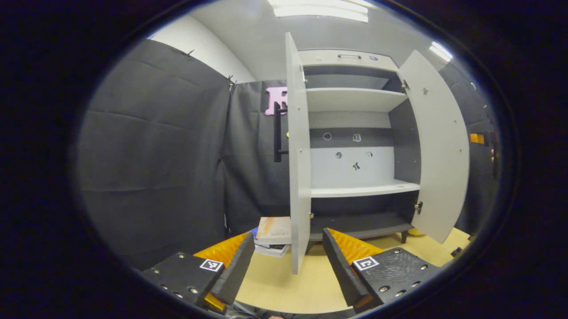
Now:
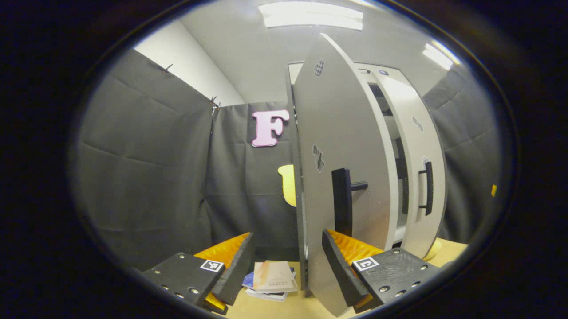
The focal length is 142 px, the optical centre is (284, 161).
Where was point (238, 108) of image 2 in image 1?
[253, 85]
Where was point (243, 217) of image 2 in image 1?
[254, 174]
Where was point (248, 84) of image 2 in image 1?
[262, 63]
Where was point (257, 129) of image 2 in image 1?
[269, 101]
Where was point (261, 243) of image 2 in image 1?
[267, 200]
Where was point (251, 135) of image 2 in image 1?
[264, 106]
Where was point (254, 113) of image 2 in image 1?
[267, 88]
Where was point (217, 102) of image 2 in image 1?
[233, 80]
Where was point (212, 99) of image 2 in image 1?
[229, 77]
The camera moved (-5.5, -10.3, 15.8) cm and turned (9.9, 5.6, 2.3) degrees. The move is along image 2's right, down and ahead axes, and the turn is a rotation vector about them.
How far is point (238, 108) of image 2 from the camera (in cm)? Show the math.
Match in image 1: (253, 85)
Lens distortion: too large to triangulate
Depth: about 105.8 cm
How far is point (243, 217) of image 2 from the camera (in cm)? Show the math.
Match in image 1: (254, 174)
Lens distortion: too large to triangulate
Depth: about 75.0 cm
